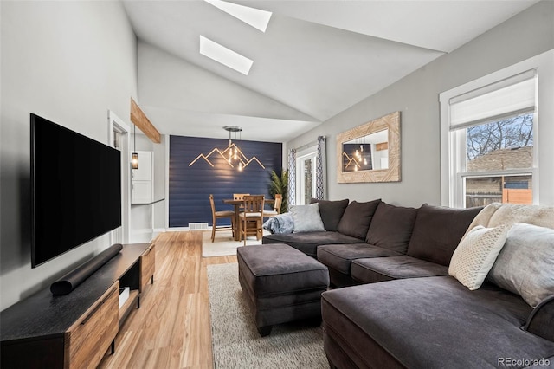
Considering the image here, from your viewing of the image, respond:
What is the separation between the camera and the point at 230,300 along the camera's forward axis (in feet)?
8.17

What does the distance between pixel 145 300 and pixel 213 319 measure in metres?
0.87

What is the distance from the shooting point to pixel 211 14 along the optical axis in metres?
3.15

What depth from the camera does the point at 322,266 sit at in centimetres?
205

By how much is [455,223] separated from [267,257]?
158 cm

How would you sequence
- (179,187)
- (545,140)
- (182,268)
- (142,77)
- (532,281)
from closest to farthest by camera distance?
(532,281) → (545,140) → (182,268) → (142,77) → (179,187)

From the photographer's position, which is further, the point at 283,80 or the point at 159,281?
the point at 283,80

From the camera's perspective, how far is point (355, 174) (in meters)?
4.07

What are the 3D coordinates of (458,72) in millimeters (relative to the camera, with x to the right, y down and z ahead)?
(1767, -1092, 2469)

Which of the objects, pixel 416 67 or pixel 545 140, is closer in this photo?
pixel 545 140

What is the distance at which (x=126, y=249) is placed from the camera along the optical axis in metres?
2.61

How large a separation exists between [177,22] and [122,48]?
82 cm

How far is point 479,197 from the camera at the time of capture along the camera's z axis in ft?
7.86

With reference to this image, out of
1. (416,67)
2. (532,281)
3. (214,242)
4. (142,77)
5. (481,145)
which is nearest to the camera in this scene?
(532,281)

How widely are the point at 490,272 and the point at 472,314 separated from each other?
520 millimetres

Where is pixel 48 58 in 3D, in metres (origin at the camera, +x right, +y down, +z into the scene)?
(-1.52, -0.84, 1.69)

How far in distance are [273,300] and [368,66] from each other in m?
2.87

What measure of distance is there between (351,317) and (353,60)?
291 centimetres

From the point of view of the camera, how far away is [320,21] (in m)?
2.34

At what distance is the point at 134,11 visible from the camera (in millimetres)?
3541

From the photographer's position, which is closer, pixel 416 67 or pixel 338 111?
pixel 416 67

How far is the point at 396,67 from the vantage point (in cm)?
299

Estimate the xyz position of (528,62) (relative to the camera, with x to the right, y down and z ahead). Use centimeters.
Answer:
(189, -92, 191)
